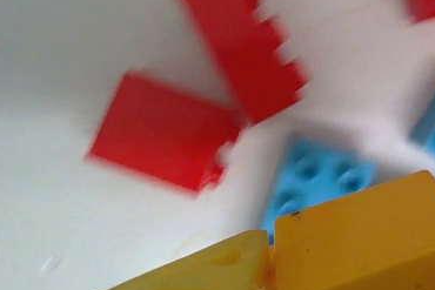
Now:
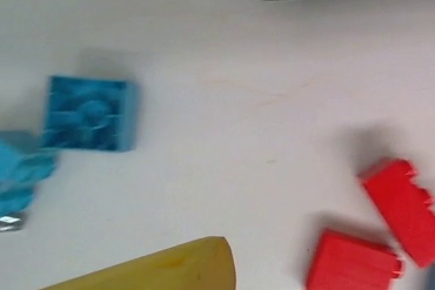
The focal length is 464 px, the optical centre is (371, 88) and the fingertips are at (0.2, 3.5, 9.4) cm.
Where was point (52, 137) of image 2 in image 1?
out of view
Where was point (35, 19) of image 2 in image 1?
out of view
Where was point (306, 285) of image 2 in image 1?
[93, 141]
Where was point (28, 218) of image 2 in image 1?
out of view
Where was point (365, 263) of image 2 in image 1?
[180, 119]
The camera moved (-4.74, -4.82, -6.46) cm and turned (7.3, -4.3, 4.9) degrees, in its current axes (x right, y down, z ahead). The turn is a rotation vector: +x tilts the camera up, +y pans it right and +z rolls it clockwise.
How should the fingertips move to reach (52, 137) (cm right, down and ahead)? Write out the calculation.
Same point in image 1: out of view, so can't triangulate
Estimated depth: about 19.6 cm
Right of the camera: about -13.7 cm
Down from the camera: about 2.1 cm
From the fingertips = (right, down, depth) - fingertips = (-13.7, 2.1, 19.6) - (0.2, 3.5, 9.4) = (-13.9, -1.4, 10.2) cm
Would the fingertips close on that exact spot? no
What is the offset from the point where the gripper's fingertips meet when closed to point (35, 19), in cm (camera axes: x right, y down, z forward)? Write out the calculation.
Same point in image 1: out of view, so can't triangulate
Estimated depth: about 21.7 cm
Right of the camera: about -15.9 cm
Down from the camera: about -3.3 cm
From the fingertips = (right, down, depth) - fingertips = (-15.9, -3.3, 21.7) - (0.2, 3.5, 9.4) = (-16.1, -6.8, 12.3) cm
Would the fingertips close on that exact spot? no
